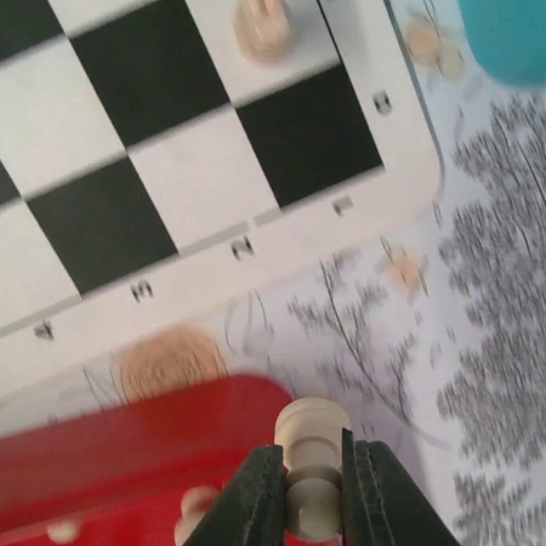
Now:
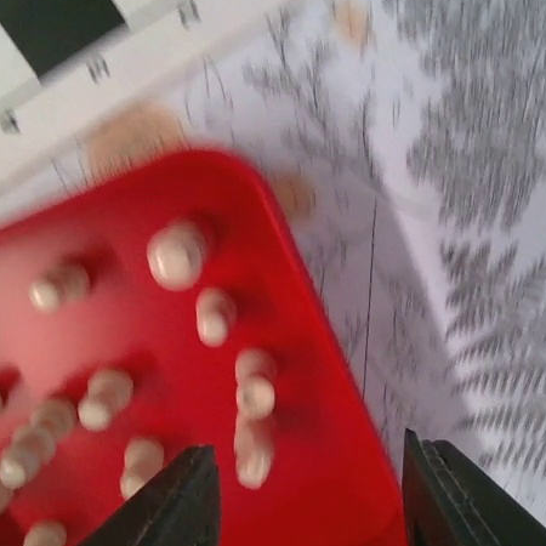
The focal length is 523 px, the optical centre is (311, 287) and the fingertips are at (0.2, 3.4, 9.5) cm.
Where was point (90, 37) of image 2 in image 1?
[140, 263]
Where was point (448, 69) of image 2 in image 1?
[494, 321]
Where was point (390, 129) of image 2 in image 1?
[427, 368]
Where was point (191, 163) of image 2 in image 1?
[228, 389]
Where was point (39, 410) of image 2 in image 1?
out of view
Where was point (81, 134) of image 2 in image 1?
[116, 347]
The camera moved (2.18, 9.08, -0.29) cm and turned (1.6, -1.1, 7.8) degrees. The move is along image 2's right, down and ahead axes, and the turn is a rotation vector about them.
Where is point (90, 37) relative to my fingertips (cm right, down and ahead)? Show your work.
Same point in image 1: (140, 263)
Lens distortion: small
With the camera's turn undone = (140, 263) rotated by (-1.6, 1.1, -7.8) degrees = (150, 300)
Disparity in y = 300 - 37 = 263 px
Pixels from centre = 300 - 287 = 13 px
Depth = (focal length × move down - pixels from centre × move ahead) / disparity = (523 × 9.08 - 13 × (-0.29)) / 263 = (4748.84 - (-3.77)) / 263 = 4752.61 / 263 = 18.1 cm
Right of the camera ≈ -7.8 cm
Down from the camera ≈ -8.8 cm
Offset = (right, down, depth) - fingertips = (-7.8, -8.8, 18.1) - (0.2, 3.4, 9.5) = (-8.0, -12.2, 8.6) cm
If I closed now, would that point be between the fingertips? no
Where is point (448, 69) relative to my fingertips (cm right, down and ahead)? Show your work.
Same point in image 1: (494, 321)
Lens distortion: small
With the camera's turn undone = (494, 321) rotated by (-1.6, 1.1, -7.8) degrees = (510, 310)
Disparity in y = 310 - 69 = 241 px
Pixels from centre = 310 - 287 = 23 px
Depth = (focal length × move down - pixels from centre × move ahead) / disparity = (523 × 9.08 - 23 × (-0.29)) / 241 = (4748.84 - (-6.67)) / 241 = 4755.51 / 241 = 19.7 cm
Right of the camera = (x - centre x) × depth / focal length = (448 - 311) × 19.7 / 523 = 5.2 cm
Down from the camera = (y - centre y) × depth / focal length = (69 - 287) × 19.7 / 523 = -8.2 cm
Offset = (right, down, depth) - fingertips = (5.2, -8.2, 19.7) - (0.2, 3.4, 9.5) = (5.0, -11.6, 10.2) cm
If I closed now, would that point be between the fingertips? no
